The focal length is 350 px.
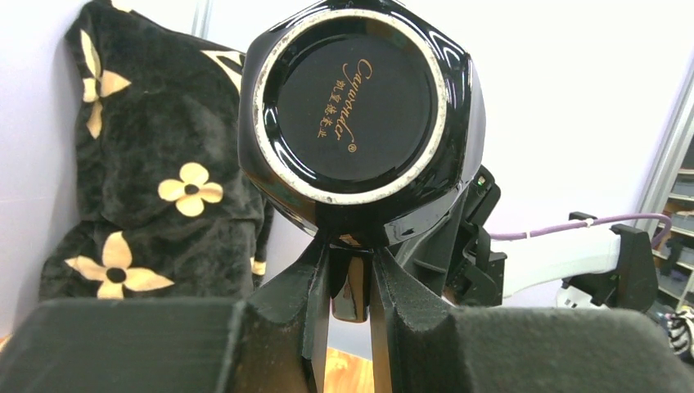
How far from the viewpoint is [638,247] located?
42.4cm

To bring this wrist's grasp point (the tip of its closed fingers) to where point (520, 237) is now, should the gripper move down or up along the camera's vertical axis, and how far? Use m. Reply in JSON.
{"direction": "down", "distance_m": 0.025}

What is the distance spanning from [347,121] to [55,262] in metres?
0.726

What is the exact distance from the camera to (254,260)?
810mm

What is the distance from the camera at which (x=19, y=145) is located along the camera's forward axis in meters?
0.532

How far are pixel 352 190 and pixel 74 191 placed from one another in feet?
2.448

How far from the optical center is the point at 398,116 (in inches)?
3.37

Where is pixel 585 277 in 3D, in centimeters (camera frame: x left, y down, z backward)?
(-31.0, 10.3, -46.7)

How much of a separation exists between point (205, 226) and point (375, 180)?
61.6 centimetres

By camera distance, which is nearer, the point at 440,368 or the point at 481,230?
the point at 440,368

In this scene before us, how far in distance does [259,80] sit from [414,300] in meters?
0.065

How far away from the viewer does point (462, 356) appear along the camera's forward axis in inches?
1.19

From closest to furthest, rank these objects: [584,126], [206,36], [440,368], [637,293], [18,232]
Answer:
[440,368]
[637,293]
[18,232]
[584,126]
[206,36]

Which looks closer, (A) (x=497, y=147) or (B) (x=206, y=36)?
(A) (x=497, y=147)

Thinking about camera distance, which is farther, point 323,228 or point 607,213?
point 607,213

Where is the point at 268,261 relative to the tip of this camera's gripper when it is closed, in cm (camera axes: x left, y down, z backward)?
(20.4, 13.0, -70.8)

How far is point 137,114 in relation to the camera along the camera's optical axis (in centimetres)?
58.3

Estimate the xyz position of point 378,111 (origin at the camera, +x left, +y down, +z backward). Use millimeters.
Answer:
(-6, -22, -86)

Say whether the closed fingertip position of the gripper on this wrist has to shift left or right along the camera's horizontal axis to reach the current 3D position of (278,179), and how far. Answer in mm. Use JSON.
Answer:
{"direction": "left", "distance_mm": 17}

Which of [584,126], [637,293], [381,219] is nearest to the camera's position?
[381,219]

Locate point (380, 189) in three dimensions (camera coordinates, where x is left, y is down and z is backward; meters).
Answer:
(-0.006, -0.003, -0.084)

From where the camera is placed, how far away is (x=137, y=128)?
1.923ft

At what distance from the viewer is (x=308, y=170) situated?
8.8 cm

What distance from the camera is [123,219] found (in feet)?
1.958

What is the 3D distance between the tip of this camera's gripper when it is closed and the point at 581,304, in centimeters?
47.0

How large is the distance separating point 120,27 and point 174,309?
71.6 centimetres

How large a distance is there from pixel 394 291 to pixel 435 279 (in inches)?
6.82
